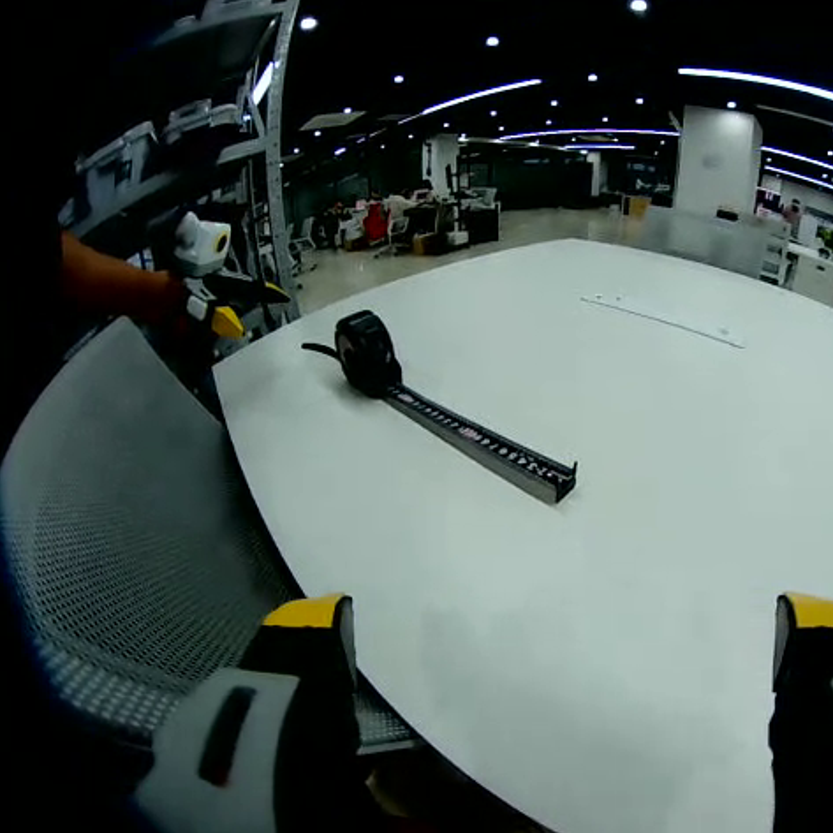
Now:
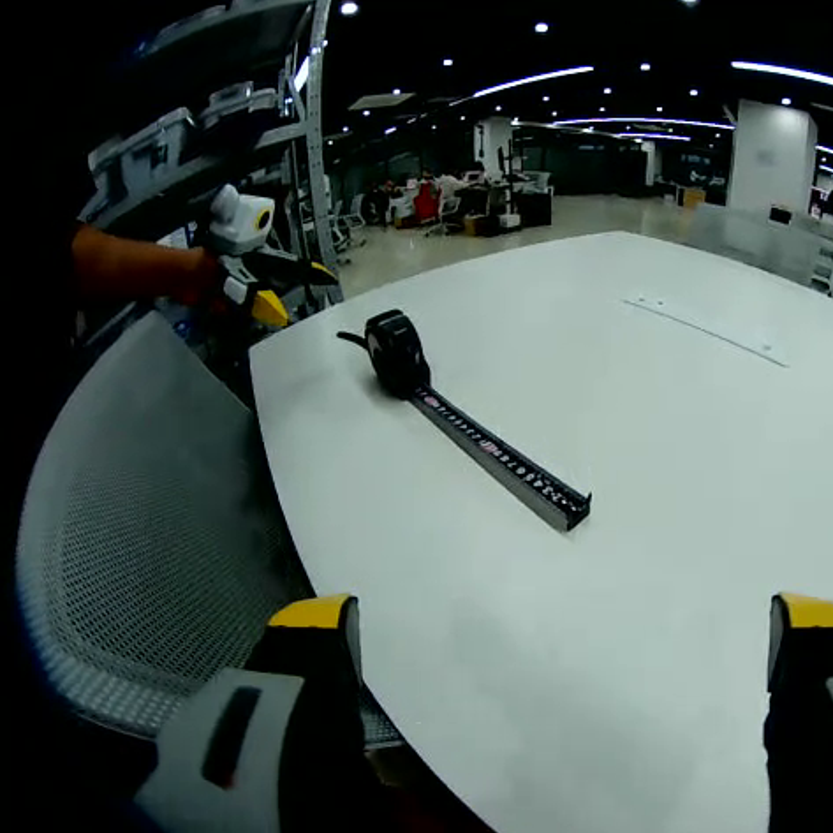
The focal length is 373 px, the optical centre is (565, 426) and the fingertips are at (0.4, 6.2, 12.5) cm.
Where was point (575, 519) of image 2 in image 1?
[563, 489]
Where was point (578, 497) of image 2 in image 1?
[564, 469]
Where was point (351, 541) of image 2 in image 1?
[335, 535]
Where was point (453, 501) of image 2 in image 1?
[434, 489]
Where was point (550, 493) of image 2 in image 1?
[535, 469]
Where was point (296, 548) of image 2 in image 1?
[278, 547]
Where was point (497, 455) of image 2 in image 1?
[477, 439]
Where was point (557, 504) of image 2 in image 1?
[543, 477]
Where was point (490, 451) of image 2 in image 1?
[470, 437]
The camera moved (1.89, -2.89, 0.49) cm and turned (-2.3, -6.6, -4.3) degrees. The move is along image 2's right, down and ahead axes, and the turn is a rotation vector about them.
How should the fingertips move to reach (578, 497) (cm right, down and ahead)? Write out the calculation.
In image 1: (564, 469)
Lens distortion: small
Corrected for the turn = (564, 469) rotated by (2.3, 6.6, 4.3) degrees = (604, 456)
Shift in y = 456 - 497 = -41 px
Pixels from centre = 456 - 426 = 30 px
Depth = (focal length * move down - pixels from centre * move ahead) / shift = (373 * (-2.89) - 30 * 0.49) / (-41) = (-1077.97 - 14.7) / (-41) = -1092.67 / (-41) = 26.7 cm
Right of the camera = (x - centre x) * depth / focal length = (578 - 565) * 26.7 / 373 = 0.9 cm
Down from the camera = (y - centre y) * depth / focal length = (497 - 426) * 26.7 / 373 = 5.1 cm
Offset = (right, down, depth) - fingertips = (0.9, 5.1, 26.7) - (0.4, 6.2, 12.5) = (0.5, -1.1, 14.2) cm
Is that point where the fingertips would close? no
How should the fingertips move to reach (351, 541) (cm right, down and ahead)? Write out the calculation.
In image 1: (335, 535)
Lens distortion: too large to triangulate
Estimated depth: about 24.3 cm
Right of the camera: about -16.5 cm
Down from the camera: about 8.9 cm
Offset = (right, down, depth) - fingertips = (-16.5, 8.9, 24.3) - (0.4, 6.2, 12.5) = (-16.9, 2.7, 11.8) cm
Is that point where the fingertips would close? no
